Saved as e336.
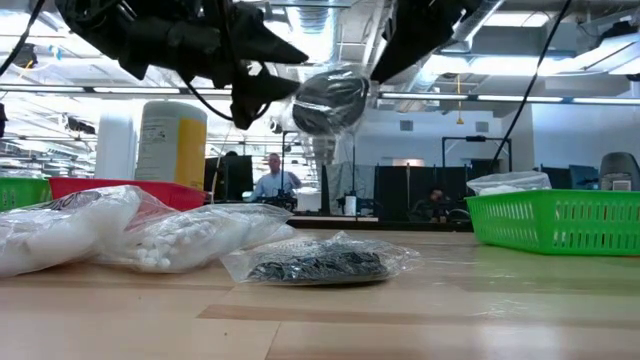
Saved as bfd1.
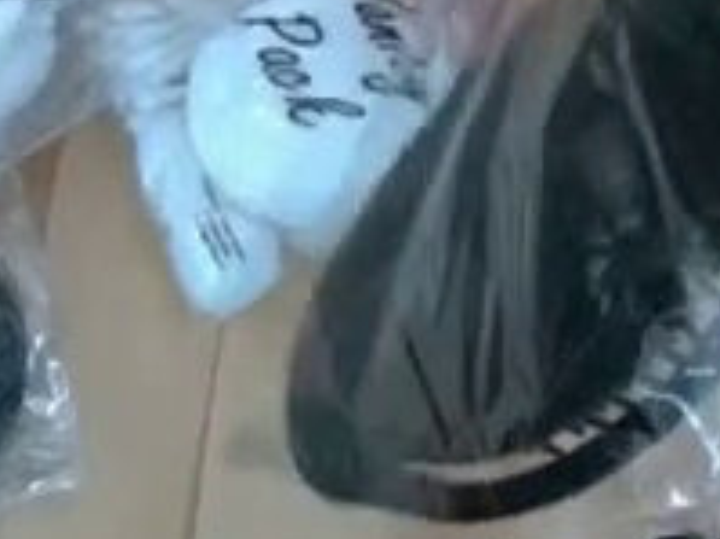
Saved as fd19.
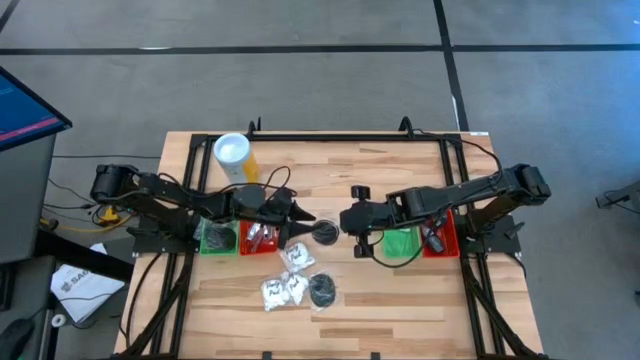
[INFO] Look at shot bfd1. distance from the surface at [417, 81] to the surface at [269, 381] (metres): 0.081
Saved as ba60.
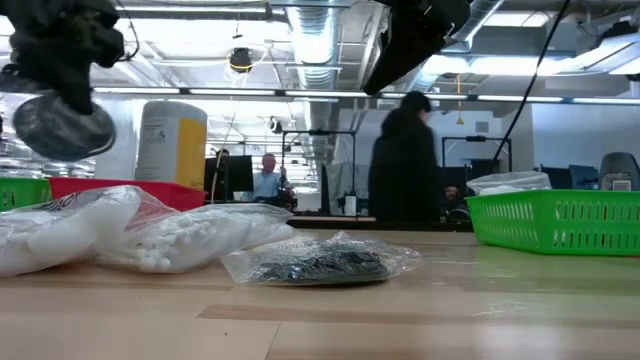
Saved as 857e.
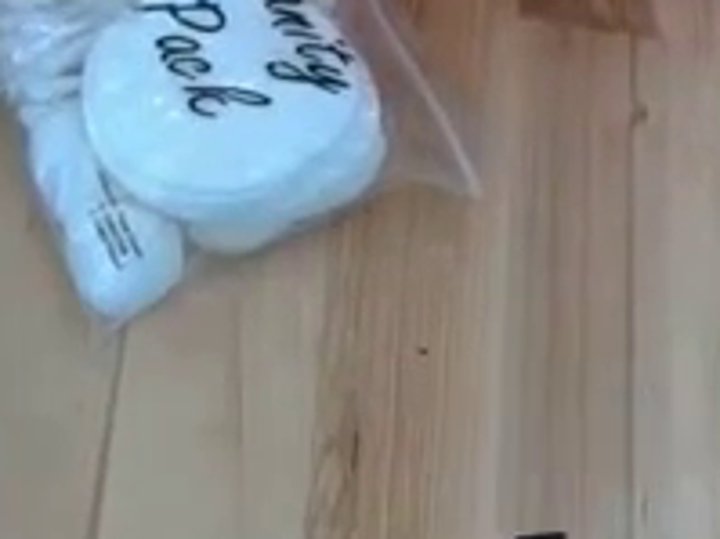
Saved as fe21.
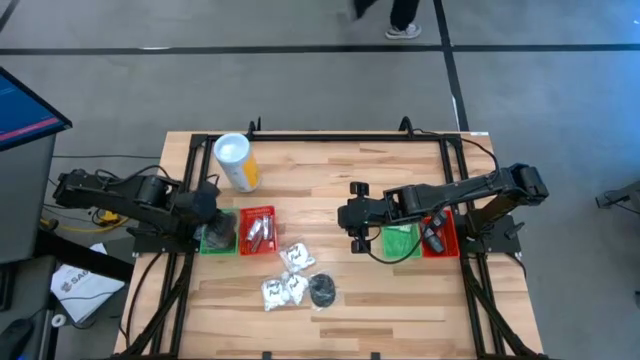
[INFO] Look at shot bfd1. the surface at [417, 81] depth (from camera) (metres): 0.292
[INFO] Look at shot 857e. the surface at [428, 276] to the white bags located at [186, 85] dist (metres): 0.071
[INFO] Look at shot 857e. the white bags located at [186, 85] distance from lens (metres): 0.279
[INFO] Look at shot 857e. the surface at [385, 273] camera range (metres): 0.294
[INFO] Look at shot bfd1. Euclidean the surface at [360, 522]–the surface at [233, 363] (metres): 0.049
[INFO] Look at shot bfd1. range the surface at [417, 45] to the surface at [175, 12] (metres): 0.059
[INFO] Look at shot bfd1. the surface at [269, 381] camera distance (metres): 0.289
